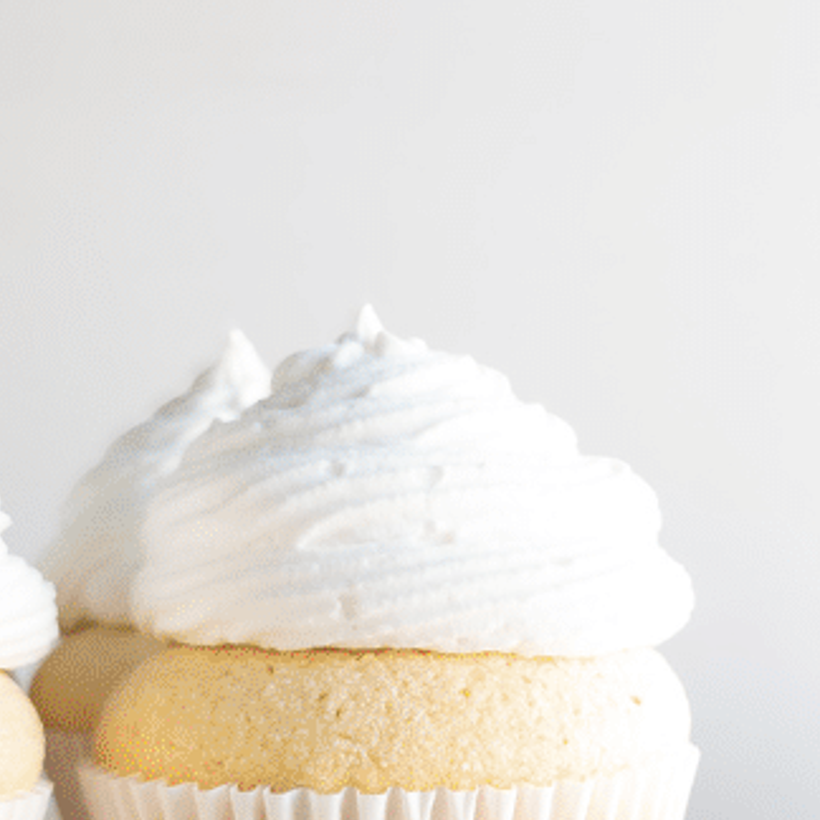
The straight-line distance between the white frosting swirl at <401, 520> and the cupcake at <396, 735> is 0.9 inches.
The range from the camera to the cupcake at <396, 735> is 11.0 inches.
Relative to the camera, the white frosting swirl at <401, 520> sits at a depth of 11.0 inches.
